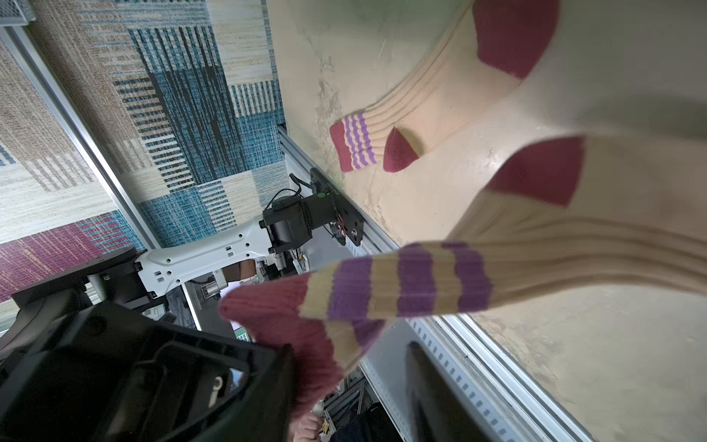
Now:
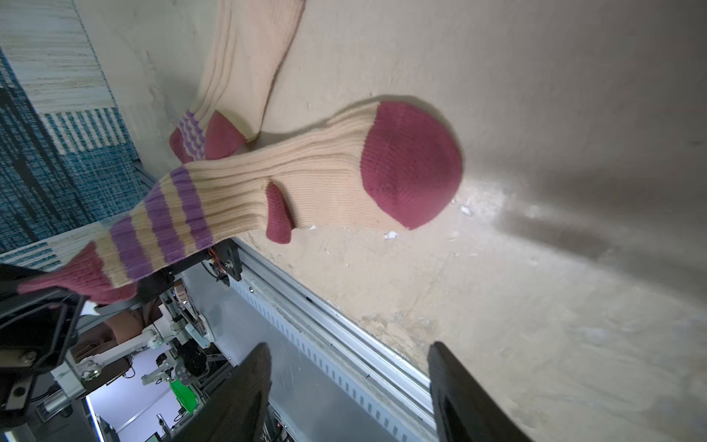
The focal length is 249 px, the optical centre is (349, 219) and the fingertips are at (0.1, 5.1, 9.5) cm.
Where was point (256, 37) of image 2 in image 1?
[462, 94]
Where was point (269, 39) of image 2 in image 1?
[476, 101]
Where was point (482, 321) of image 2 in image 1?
[612, 361]
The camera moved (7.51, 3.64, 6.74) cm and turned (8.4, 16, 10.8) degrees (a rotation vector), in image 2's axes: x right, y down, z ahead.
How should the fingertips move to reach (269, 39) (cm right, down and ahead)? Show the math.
Same point in image 1: (476, 101)
Lens distortion: small
With the camera's turn undone = (476, 101) rotated by (-8.4, -16, -10.8) degrees = (376, 138)
Disparity in x = 376 - 269 = 107 px
Pixels from centre = 376 - 349 = 27 px
Depth = (focal length * move right - pixels from centre * move ahead) / disparity = (249 * 7.51 - 27 * 6.74) / 107 = (1869.99 - 181.98) / 107 = 1688.01 / 107 = 15.8 cm
Right of the camera ~ -5.1 cm
Down from the camera ~ -10.6 cm
From the fingertips = (right, down, depth) - fingertips = (-5.1, -10.6, 15.8) - (0.1, 5.1, 9.5) = (-5.2, -15.7, 6.3) cm
Would the fingertips close on that exact spot? no
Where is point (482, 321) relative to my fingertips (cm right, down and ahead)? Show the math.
Same point in image 1: (612, 361)
Lens distortion: small
With the camera's turn undone = (612, 361) rotated by (-8.4, -16, -10.8) degrees = (528, 334)
Disparity in x = 528 - 482 = 46 px
Pixels from centre = 528 - 349 = 179 px
Depth = (focal length * move right - pixels from centre * move ahead) / disparity = (249 * 7.51 - 179 * 6.74) / 46 = (1869.99 - 1206.46) / 46 = 663.53 / 46 = 14.4 cm
Right of the camera ~ 7.8 cm
Down from the camera ~ 5.5 cm
From the fingertips = (right, down, depth) - fingertips = (7.8, 5.5, 14.4) - (0.1, 5.1, 9.5) = (7.7, 0.4, 4.9) cm
Would the fingertips close on that exact spot? no
